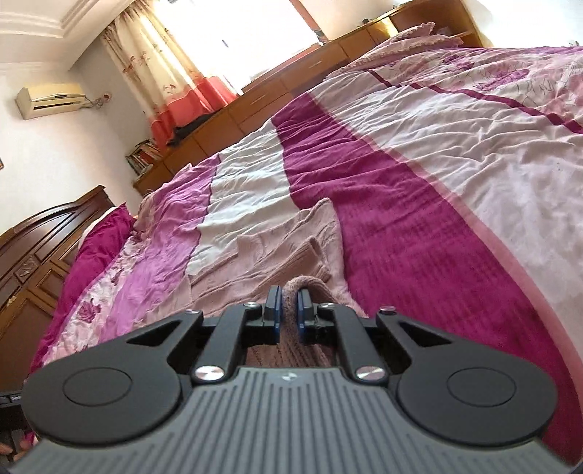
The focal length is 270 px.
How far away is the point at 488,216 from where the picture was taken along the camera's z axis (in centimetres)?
20.6

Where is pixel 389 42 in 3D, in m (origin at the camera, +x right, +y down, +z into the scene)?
(0.404, -0.757, 0.869)

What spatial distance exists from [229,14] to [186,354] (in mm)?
3194

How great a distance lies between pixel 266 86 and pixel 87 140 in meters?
1.817

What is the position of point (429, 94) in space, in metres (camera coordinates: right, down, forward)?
(0.305, -0.292, 0.491)

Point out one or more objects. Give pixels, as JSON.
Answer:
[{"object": "dark headboard", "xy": [44, 241]}, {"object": "cardigan", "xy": [277, 255]}]

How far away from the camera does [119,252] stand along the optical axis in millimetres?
1184

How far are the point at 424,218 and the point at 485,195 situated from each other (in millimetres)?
74

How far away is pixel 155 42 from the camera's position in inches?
79.60

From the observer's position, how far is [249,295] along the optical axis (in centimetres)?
32.3

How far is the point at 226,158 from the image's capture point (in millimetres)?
1074

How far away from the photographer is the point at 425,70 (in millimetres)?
637

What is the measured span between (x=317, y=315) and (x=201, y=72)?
2.735 meters

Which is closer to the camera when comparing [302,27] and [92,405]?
[92,405]

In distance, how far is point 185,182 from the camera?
1208 millimetres

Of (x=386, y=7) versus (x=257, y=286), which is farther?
(x=386, y=7)

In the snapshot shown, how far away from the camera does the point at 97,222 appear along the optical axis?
1.289m

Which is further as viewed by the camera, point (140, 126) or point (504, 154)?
point (140, 126)
